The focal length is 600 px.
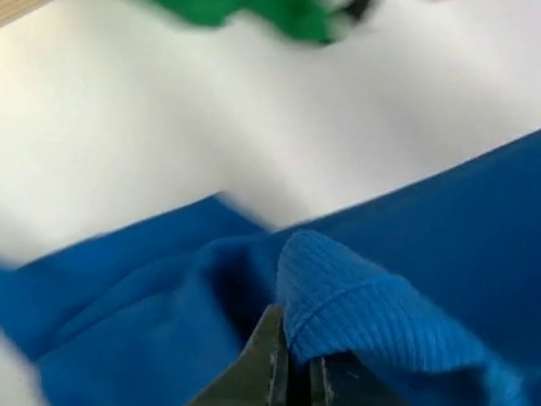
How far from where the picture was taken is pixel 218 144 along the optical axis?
0.392 meters

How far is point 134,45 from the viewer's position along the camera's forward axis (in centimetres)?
39.7

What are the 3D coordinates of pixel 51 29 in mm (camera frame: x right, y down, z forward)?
(-134, -106, 384)

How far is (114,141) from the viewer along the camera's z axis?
374 mm

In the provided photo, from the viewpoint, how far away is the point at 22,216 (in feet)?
1.137

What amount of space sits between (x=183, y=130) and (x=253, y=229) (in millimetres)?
78

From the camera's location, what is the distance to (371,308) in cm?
10.4

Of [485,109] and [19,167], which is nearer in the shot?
[19,167]

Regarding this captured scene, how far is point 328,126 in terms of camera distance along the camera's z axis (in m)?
0.419

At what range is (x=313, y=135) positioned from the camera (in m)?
0.414

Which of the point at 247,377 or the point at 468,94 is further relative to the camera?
the point at 468,94

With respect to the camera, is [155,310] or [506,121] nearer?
[155,310]

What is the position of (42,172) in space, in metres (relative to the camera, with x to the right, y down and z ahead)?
(-0.132, -0.017, 0.357)

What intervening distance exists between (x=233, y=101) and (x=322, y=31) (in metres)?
0.086

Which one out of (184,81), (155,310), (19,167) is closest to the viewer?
(155,310)

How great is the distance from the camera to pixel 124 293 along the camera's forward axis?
328 mm

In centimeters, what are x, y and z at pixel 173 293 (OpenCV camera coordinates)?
(-5.3, 5.0, 33.0)

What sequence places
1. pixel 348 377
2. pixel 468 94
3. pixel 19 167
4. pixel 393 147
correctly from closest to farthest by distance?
pixel 348 377, pixel 19 167, pixel 393 147, pixel 468 94

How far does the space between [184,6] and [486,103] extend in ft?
0.784

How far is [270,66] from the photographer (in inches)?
16.53

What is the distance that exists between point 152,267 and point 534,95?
0.341 meters

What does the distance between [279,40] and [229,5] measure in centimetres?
4.2

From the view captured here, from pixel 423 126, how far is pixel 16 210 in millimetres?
281
